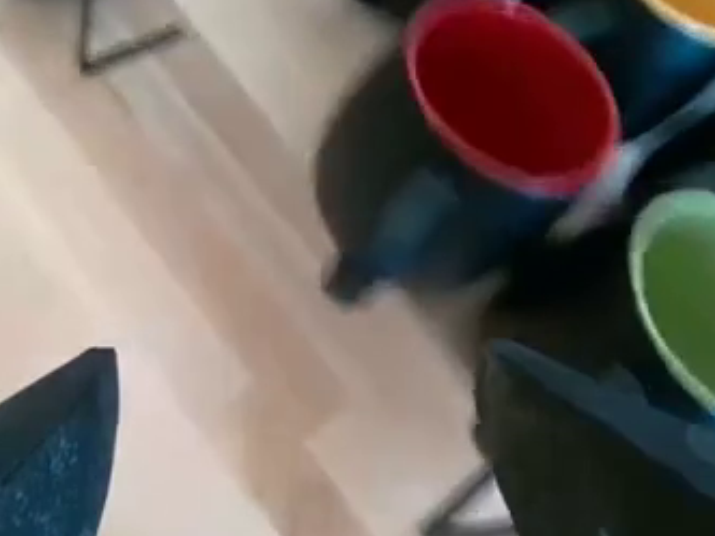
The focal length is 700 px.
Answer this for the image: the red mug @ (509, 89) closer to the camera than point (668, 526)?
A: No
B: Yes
A: No
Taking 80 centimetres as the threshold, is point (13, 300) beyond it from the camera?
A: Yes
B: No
B: No
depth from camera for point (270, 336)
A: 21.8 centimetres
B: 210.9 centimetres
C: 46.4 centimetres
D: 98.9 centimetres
C: 46.4 centimetres
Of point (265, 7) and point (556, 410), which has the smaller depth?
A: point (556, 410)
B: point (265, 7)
A: point (556, 410)
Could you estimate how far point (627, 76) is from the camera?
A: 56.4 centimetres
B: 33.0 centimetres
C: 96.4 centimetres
B: 33.0 centimetres
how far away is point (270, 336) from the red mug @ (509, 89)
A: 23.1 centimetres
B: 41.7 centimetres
A: 23.1 centimetres
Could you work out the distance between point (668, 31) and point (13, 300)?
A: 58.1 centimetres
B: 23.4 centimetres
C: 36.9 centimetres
C: 36.9 centimetres
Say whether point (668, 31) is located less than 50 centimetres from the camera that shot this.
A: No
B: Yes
B: Yes
